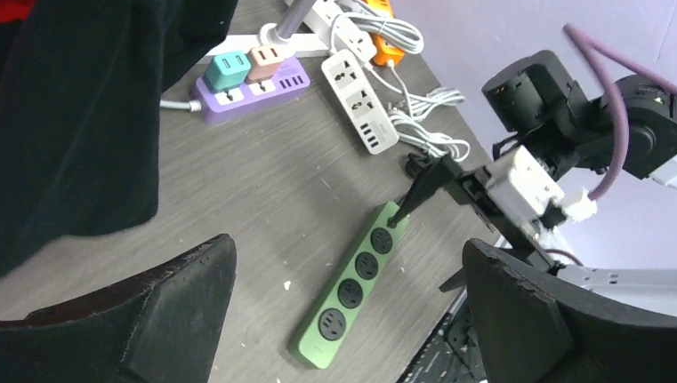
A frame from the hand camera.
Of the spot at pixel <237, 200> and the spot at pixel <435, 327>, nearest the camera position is the spot at pixel <237, 200>.
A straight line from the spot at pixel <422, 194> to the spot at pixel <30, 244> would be 30.6 cm long.
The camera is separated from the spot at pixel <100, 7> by 11.0 cm.
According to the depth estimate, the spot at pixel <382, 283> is 53.7 cm from the camera.
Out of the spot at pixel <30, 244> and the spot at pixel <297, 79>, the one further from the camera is the spot at pixel <297, 79>.
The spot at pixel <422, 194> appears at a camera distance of 38.5 cm.
